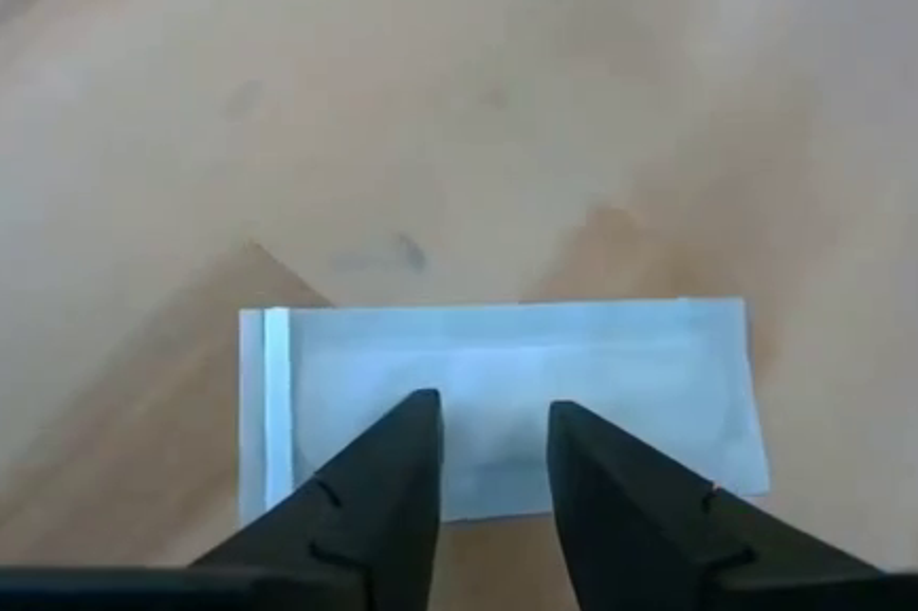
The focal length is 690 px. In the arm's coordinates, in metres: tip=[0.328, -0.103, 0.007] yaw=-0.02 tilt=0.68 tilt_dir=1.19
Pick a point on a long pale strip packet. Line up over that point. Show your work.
Long pale strip packet: at (589, 354)
Where the gripper would land: (482, 428)
Error right in the picture ≈ 0.019 m
Error up in the picture ≈ 0.013 m
Picture right, in the arm's axes = (cos(yaw), sin(yaw)) = (cos(-0.02), sin(-0.02)) = (1.000, -0.020)
Picture up, in the arm's axes = (-sin(yaw), cos(yaw)) = (0.020, 1.000)
Move = error right × picture right + error up × picture up = 0.019 × (1.000, -0.020) + 0.013 × (0.020, 1.000) = (0.019, 0.013) m
New position = tip + move = (0.328, -0.103) + (0.019, 0.013) = (0.347, -0.090) m
Length of the move = √(0.019² + 0.013²) = 0.023 m
Lined up before moving (within 0.02 m)? 0.023 ≥ 0.02, so no
